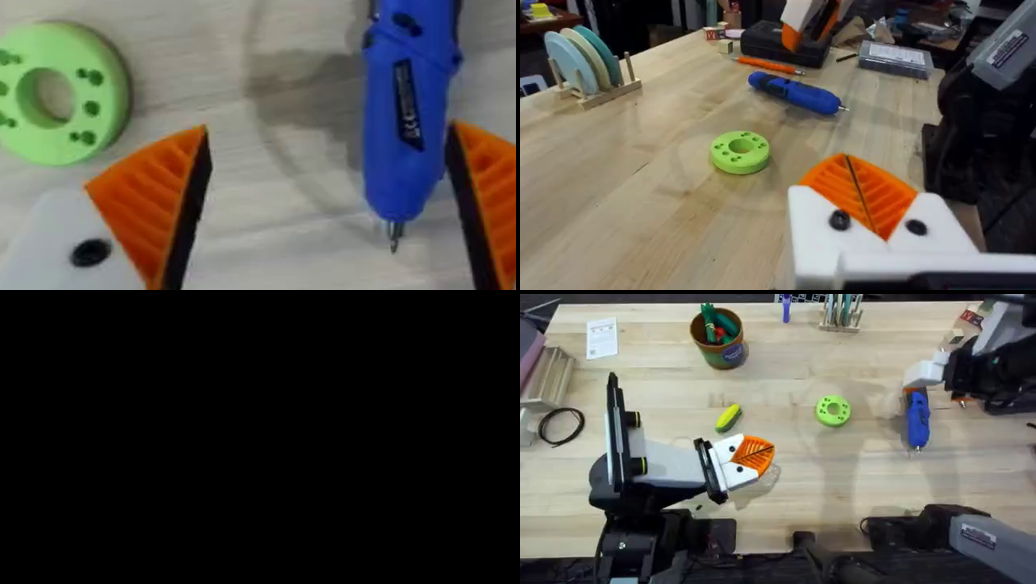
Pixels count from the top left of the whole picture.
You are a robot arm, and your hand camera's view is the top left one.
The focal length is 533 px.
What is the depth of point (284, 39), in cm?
32.8
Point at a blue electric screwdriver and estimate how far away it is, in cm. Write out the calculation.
Position in the image: (410, 35)
Endpoints: (363, 50), (461, 55)
Span in the image = √((461 − 363)² + (55 − 50)²) = 98 px
True span ≈ 5.3 cm
Depth = focal length × true span / span in the image = 533 × 5.3 / 98 = 28.8 cm
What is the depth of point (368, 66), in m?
0.297
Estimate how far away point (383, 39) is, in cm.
28.6
